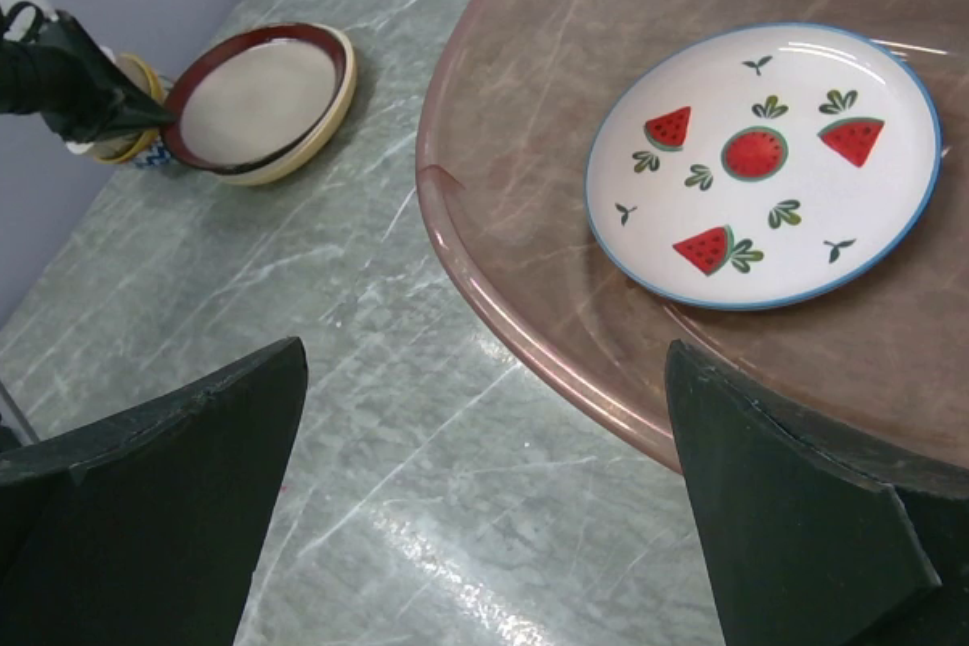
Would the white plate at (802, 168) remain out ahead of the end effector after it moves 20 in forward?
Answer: no
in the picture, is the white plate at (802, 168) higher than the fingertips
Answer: Yes.
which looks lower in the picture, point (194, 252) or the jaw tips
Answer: In the picture, the jaw tips appear lower than point (194, 252).
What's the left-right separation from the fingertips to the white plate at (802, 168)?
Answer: About 0.184 m to the right, I think.
